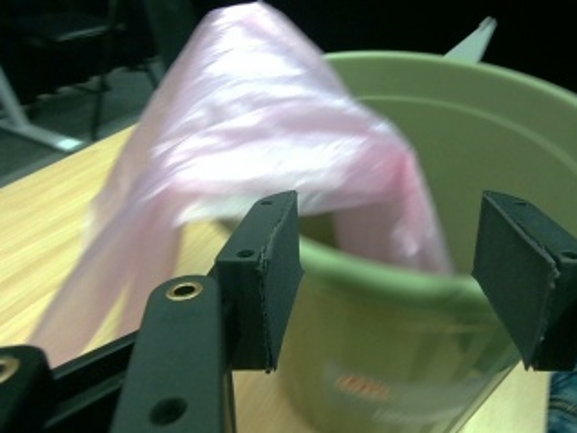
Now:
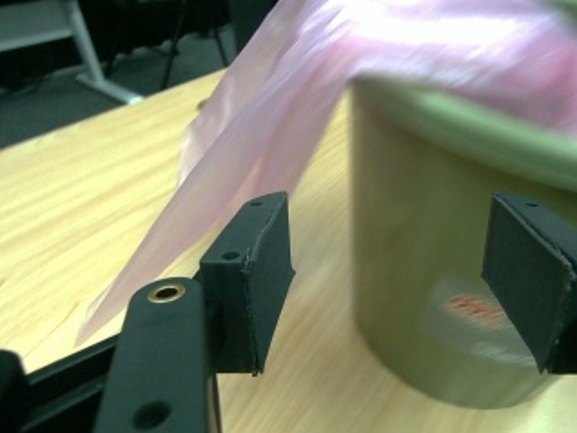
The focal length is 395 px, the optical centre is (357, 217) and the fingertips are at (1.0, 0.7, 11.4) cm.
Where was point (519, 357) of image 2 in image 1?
[417, 417]
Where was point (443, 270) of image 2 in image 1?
[328, 358]
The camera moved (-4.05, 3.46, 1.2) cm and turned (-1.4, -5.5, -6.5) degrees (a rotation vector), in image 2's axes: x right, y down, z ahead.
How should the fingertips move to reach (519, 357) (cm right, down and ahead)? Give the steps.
In image 1: (417, 417)
Lens distortion: small
With the camera's turn undone = (417, 417) rotated by (1.4, 5.5, 6.5) degrees = (433, 416)
Disparity in x = 433 - 519 = -86 px
Pixels from centre = 433 - 357 = 76 px
Depth = (focal length * move right - pixels from centre * move ahead) / disparity = (395 * (-4.05) - 76 * 1.2) / (-86) = (-1599.75 - 91.2) / (-86) = -1690.95 / (-86) = 19.7 cm
Right of the camera = (x - centre x) * depth / focal length = (519 - 357) * 19.7 / 395 = 8.1 cm
Down from the camera = (y - centre y) * depth / focal length = (357 - 217) * 19.7 / 395 = 7.0 cm
Offset = (right, down, depth) - fingertips = (8.1, 7.0, 19.7) - (1.0, 0.7, 11.4) = (7.1, 6.3, 8.3) cm
Between the fingers? no
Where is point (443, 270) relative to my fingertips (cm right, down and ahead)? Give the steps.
In image 1: (328, 358)
Lens distortion: small
With the camera's turn undone = (328, 358) rotated by (1.4, 5.5, 6.5) degrees = (351, 345)
Disparity in x = 351 - 443 = -92 px
Pixels from centre = 351 - 357 = -6 px
Depth = (focal length * move right - pixels from centre * move ahead) / disparity = (395 * (-4.05) - (-6) * 1.2) / (-92) = (-1599.75 - (-7.2)) / (-92) = -1592.55 / (-92) = 17.3 cm
Right of the camera = (x - centre x) * depth / focal length = (443 - 357) * 17.3 / 395 = 3.8 cm
Down from the camera = (y - centre y) * depth / focal length = (270 - 217) * 17.3 / 395 = 2.3 cm
Offset = (right, down, depth) - fingertips = (3.8, 2.3, 17.3) - (1.0, 0.7, 11.4) = (2.8, 1.6, 5.9) cm
Between the fingers? no
